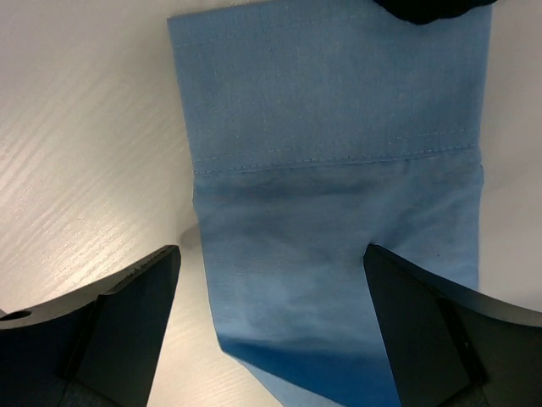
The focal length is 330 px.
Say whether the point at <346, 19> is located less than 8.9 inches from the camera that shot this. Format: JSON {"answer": true}
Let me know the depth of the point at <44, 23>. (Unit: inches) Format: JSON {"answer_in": 4.5}
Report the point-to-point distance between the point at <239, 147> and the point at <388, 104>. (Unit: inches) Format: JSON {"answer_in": 2.3}
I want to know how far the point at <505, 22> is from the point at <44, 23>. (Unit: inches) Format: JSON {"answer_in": 6.1}
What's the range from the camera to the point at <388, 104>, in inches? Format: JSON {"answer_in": 4.7}
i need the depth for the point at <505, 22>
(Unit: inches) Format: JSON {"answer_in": 4.2}
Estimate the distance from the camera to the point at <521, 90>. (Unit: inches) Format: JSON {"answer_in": 4.5}
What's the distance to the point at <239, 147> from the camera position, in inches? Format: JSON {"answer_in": 5.1}
